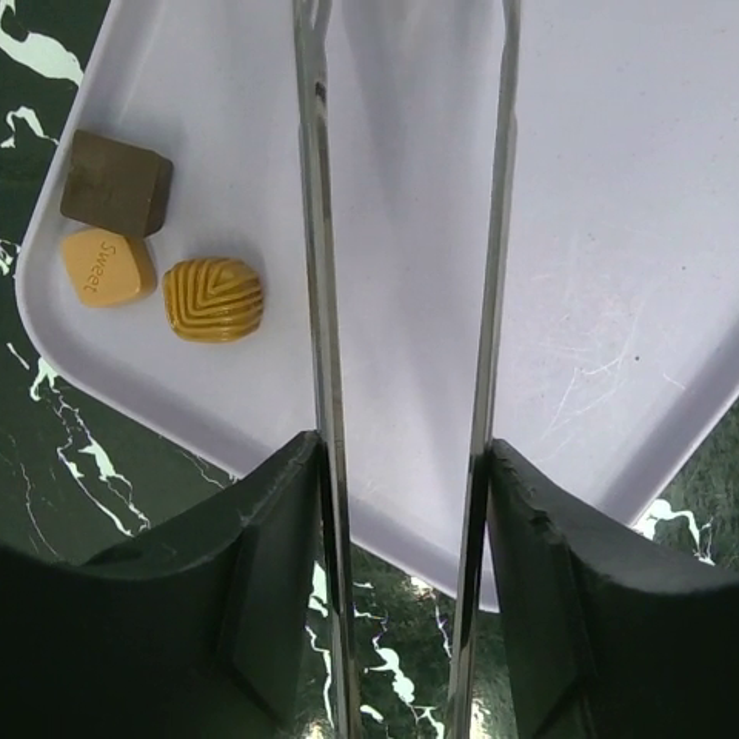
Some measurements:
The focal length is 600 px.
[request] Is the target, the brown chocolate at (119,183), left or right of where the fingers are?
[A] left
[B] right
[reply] [A]
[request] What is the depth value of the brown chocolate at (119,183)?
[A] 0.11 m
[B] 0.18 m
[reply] [B]
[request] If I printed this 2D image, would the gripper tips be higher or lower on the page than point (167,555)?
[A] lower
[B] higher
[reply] [B]
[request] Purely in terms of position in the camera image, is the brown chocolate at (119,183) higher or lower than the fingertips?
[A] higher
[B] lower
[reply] [A]
